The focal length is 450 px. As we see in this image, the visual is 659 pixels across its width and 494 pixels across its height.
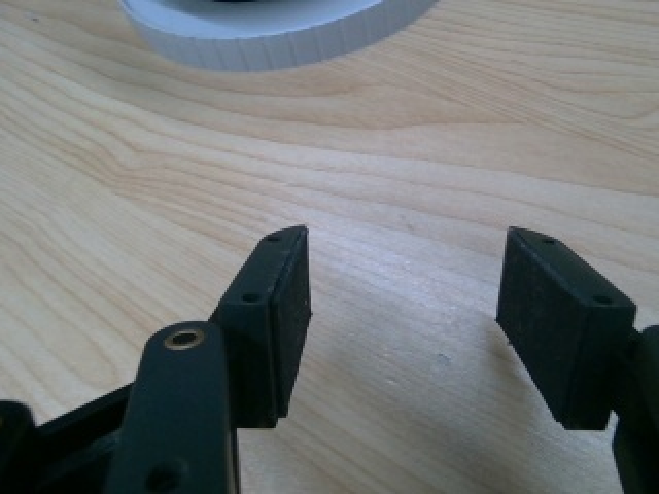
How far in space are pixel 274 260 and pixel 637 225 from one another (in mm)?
103

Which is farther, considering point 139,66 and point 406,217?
point 139,66

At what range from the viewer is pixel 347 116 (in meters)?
0.163

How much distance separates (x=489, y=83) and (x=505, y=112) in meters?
0.016

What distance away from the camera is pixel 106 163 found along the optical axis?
17.4cm

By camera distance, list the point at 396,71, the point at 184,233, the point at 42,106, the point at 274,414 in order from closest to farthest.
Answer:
the point at 274,414, the point at 184,233, the point at 396,71, the point at 42,106

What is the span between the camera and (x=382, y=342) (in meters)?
0.117

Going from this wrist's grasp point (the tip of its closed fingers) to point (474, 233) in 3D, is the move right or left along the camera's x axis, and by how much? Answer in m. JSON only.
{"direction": "right", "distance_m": 0.024}

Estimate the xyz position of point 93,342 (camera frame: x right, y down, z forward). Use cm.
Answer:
(-6.7, 2.7, 13.4)

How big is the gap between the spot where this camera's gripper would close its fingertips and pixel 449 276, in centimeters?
1.9

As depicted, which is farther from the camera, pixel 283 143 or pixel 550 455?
pixel 283 143

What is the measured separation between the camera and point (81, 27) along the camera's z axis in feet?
0.758

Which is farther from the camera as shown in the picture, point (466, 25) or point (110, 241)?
point (466, 25)

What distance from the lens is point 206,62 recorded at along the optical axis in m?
0.191

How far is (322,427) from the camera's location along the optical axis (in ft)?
0.358

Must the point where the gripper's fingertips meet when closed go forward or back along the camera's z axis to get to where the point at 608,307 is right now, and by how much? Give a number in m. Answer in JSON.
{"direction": "back", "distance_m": 0.046}

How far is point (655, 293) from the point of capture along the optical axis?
0.355 ft

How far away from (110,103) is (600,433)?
20.6 centimetres

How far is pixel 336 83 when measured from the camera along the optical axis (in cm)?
17.4

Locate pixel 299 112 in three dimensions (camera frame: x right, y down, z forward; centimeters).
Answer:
(-1.1, -5.0, 16.9)

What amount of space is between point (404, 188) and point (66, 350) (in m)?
0.110

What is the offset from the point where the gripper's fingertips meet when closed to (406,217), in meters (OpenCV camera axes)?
(0.005, -0.016, 0.024)

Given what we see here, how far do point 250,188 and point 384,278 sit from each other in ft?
0.190

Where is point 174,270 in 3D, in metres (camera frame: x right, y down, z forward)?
(-0.047, 0.007, 0.142)

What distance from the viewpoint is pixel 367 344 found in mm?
117

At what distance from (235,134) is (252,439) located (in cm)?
10.7

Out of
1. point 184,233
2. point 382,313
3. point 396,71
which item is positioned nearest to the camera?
point 382,313
